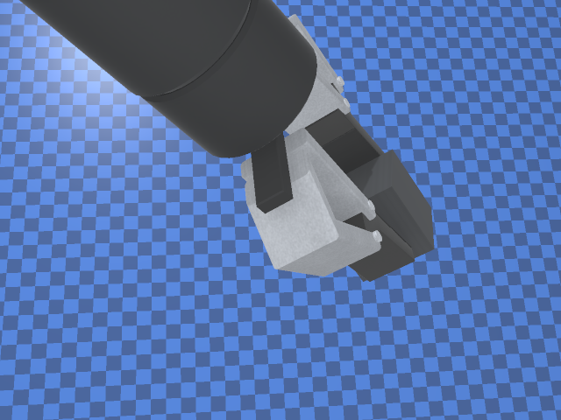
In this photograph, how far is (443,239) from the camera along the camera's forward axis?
542 mm

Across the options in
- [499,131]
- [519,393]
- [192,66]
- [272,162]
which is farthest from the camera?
[499,131]

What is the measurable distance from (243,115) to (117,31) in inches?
2.00

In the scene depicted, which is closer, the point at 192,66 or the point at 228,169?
the point at 192,66

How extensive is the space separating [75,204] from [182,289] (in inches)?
3.99

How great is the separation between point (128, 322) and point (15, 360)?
79 mm

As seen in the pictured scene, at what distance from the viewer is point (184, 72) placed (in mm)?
221

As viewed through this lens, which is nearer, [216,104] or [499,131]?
[216,104]

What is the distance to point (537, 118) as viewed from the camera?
22.94 inches

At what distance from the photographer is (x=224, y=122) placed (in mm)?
240

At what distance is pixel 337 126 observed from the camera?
0.320 metres

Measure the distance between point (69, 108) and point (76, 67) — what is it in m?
0.035

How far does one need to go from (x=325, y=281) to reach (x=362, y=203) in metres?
0.258

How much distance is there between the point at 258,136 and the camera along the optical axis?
0.809 feet

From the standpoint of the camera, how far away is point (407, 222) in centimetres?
31.0

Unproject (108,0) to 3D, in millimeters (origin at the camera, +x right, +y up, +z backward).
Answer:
(-48, 58, -200)

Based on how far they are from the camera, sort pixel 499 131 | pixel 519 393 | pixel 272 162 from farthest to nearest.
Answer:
pixel 499 131 → pixel 519 393 → pixel 272 162

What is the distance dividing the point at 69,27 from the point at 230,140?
6.5cm

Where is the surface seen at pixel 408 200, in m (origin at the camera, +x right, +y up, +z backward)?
(0.056, 0.004, -0.314)

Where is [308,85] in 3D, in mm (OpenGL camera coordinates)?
(10, 43, -249)

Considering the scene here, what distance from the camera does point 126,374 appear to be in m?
0.491

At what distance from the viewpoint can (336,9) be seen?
599mm

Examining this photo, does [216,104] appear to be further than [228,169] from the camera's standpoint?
No
